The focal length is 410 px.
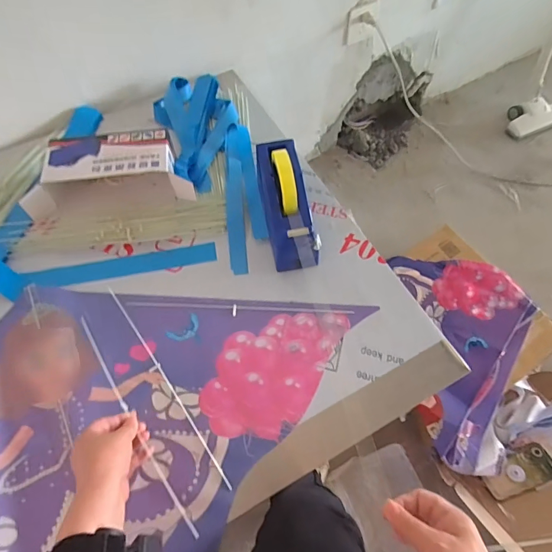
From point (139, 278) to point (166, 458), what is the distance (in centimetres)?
28.0

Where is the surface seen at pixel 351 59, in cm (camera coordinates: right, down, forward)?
(20.5, -58.9, 111.5)

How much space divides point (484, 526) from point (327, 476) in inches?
12.49

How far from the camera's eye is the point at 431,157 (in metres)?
1.373

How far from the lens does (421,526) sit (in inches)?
14.40

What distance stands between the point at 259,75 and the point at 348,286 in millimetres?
588

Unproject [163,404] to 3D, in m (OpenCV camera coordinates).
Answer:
(-0.158, 0.180, 0.575)

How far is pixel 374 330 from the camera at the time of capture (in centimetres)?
62.1

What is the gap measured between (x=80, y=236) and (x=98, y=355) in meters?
0.238

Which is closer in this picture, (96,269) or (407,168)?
(96,269)

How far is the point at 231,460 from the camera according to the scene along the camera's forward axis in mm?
539

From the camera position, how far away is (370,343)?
612mm

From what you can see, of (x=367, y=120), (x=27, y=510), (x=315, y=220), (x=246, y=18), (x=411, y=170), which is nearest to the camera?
(x=27, y=510)

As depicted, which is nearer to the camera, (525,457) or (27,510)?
(27,510)

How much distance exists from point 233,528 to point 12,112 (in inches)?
39.07

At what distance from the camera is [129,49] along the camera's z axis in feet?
2.828

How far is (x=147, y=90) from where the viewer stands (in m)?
0.909

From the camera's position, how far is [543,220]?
1237 mm

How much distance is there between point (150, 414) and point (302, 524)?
0.798 ft

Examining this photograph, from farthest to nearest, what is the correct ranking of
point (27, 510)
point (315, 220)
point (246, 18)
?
point (246, 18)
point (315, 220)
point (27, 510)

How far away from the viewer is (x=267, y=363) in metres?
0.601

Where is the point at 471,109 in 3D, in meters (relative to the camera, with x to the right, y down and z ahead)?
(0.670, -0.573, 1.407)

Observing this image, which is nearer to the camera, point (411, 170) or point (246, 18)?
point (246, 18)
